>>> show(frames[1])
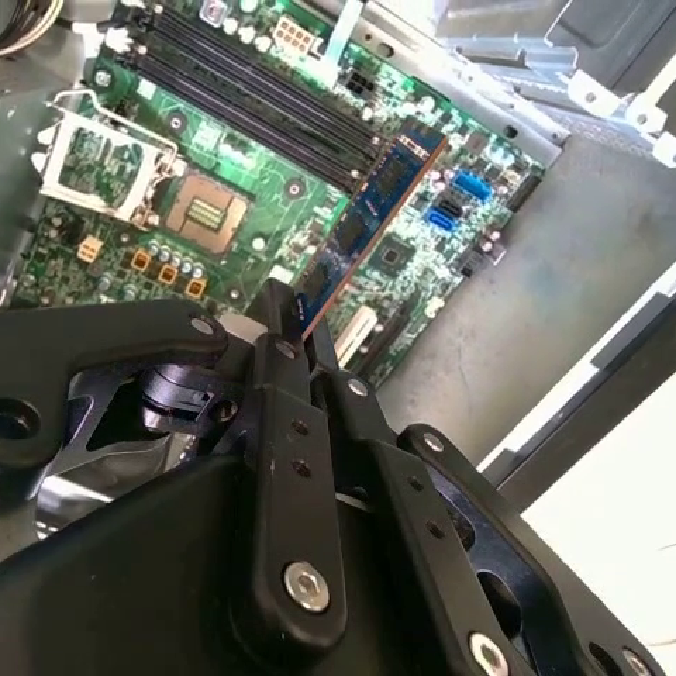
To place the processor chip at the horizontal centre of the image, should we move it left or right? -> Right
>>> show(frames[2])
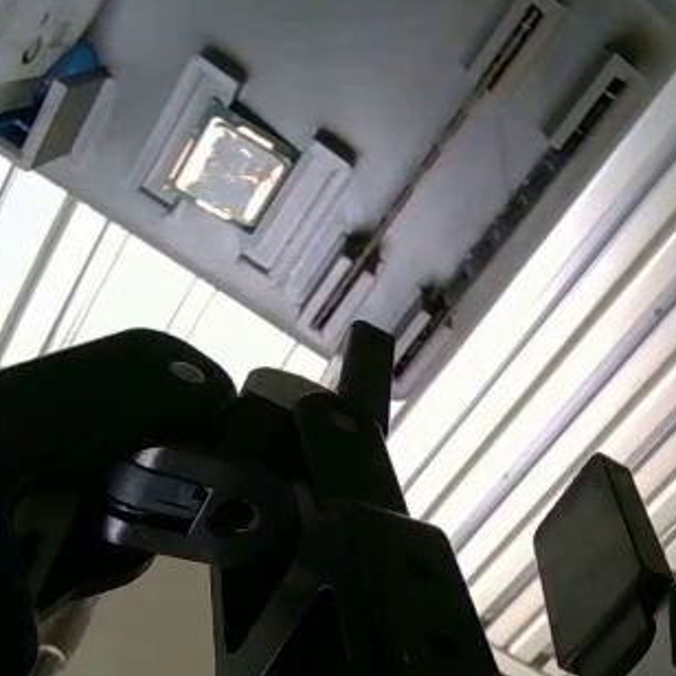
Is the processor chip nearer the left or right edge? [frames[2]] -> Left
